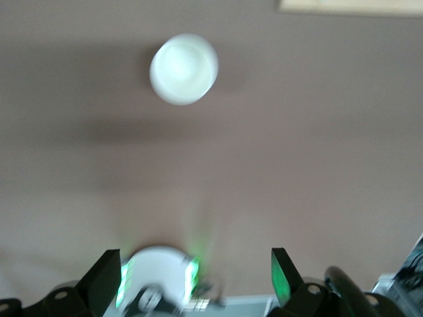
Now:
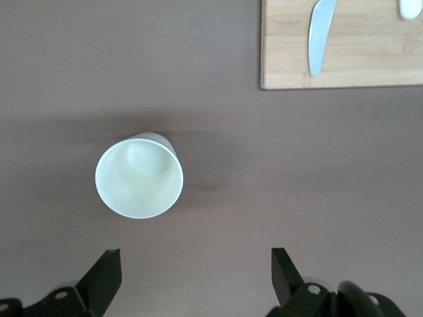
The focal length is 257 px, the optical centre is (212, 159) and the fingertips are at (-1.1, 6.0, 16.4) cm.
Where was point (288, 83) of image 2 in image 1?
[302, 3]
